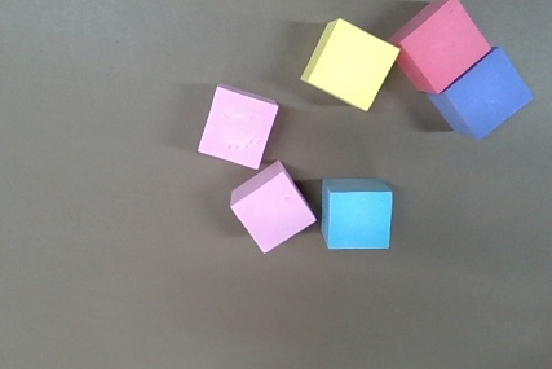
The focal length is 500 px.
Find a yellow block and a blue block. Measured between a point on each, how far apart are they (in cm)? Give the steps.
Yellow block: pixel (352, 61), depth ≈ 44.9 cm
Blue block: pixel (493, 91), depth ≈ 45.6 cm
Difference in the image plane ≈ 13.3 cm
Depth difference = 45.6 - 44.9 = 0.7 cm
Total distance = sqrt(difference in the image plane^2 + depth difference^2) = sqrt(13.3^2 + 0.7^2) = 13.3 cm
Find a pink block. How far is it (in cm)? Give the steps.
Pixel: (268, 203)
Edge pixels: (252, 179), (290, 236)
Size in the image = sqrt((290 - 252)^2 + (236 - 179)^2) = 69 px
Real size ≈ 7.0 cm
Depth = focal length * real size / size in the image = 500 * 7.0 / 69 = 50.7 cm
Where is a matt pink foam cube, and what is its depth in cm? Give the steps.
Pixel: (239, 121)
Edge pixels: (228, 160), (249, 93)
Size in the image = sqrt((249 - 228)^2 + (160 - 93)^2) = 70 px
Real size ≈ 6.4 cm
Depth = focal length * real size / size in the image = 500 * 6.4 / 70 = 45.7 cm
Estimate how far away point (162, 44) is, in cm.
50.2
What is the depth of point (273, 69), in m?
0.508
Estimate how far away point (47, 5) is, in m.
0.490
